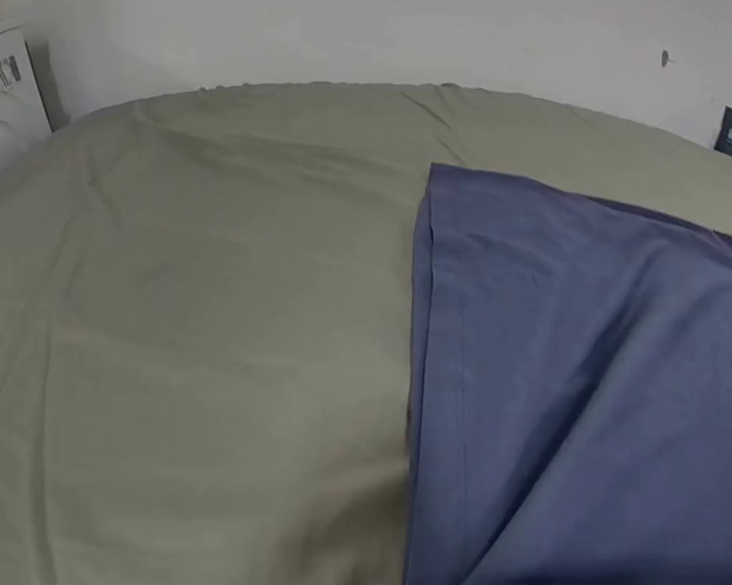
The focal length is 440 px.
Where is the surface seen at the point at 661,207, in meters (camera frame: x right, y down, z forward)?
(0.345, -0.123, 0.448)

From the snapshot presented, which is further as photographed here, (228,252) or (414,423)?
(228,252)

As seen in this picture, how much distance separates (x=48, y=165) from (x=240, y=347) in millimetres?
638

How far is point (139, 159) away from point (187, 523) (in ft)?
1.715

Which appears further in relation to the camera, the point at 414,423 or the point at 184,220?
the point at 184,220

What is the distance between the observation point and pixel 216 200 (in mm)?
405

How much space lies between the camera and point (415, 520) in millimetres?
159

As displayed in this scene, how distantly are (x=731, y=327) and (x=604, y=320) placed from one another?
12.4cm

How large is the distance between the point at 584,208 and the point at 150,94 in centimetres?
115.3

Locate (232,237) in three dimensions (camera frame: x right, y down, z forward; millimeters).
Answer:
(-106, -47, 345)

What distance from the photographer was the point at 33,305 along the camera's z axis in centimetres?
29.7

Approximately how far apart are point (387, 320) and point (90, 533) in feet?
0.660

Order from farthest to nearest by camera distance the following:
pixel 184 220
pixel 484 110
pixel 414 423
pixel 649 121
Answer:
pixel 649 121
pixel 484 110
pixel 184 220
pixel 414 423

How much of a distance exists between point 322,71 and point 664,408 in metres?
1.057

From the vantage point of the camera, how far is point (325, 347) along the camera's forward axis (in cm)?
24.7

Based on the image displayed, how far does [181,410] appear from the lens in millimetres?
213

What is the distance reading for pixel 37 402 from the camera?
21.7 centimetres

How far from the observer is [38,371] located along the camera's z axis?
9.36 inches

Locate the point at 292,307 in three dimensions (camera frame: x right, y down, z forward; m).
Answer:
(-0.046, 0.008, 0.276)

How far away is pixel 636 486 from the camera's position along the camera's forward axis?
172 mm

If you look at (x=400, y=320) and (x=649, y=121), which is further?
(x=649, y=121)

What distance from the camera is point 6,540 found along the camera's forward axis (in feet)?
0.476

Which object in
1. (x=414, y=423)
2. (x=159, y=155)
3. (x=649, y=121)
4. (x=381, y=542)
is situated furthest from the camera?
(x=649, y=121)
